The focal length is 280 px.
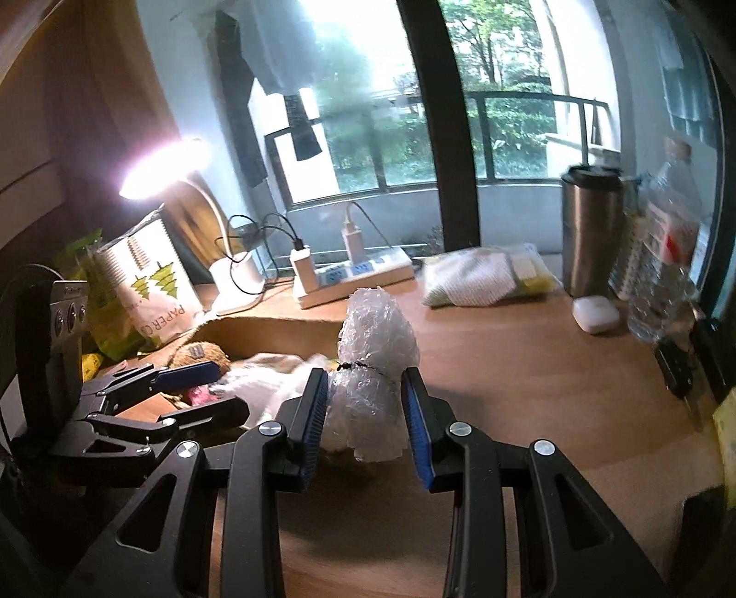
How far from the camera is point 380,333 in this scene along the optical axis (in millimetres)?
121

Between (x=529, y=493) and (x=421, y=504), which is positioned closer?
(x=529, y=493)

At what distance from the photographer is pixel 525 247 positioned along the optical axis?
1.216 ft

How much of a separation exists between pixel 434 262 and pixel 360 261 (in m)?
0.12

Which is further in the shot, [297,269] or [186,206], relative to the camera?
[186,206]

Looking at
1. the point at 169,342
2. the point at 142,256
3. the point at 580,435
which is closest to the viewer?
the point at 580,435

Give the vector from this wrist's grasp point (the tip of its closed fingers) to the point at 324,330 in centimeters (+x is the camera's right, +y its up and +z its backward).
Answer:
(-4.1, 0.6, -15.5)

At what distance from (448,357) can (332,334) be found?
126 mm

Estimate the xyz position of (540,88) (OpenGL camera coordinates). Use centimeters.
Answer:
(109.1, 131.0, -111.0)

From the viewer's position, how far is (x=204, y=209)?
459 mm

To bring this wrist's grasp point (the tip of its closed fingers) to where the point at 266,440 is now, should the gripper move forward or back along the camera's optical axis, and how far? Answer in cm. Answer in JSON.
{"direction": "back", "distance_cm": 5.8}

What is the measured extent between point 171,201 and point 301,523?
0.57m

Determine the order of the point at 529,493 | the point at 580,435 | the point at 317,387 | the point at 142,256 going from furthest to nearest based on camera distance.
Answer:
the point at 142,256
the point at 580,435
the point at 317,387
the point at 529,493

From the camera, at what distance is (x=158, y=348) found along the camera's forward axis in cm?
42.6

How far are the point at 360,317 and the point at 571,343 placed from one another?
10.48 inches

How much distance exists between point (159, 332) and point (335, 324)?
371 millimetres

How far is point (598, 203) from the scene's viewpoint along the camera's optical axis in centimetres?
22.3

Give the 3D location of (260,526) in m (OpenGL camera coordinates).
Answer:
(-0.022, -0.049, -0.044)

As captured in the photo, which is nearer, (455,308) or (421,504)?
(421,504)

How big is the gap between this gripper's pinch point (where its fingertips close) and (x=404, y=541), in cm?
14.3

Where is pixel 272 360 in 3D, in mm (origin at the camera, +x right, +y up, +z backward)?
(-95, -62, -278)

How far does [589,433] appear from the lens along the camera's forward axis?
0.544ft

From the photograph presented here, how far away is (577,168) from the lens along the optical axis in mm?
247

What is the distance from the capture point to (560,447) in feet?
0.55

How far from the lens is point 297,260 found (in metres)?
0.40

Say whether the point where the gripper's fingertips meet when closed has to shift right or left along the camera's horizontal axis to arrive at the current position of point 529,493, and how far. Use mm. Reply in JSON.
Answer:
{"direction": "right", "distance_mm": 44}

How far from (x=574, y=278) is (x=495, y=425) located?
22.8 cm
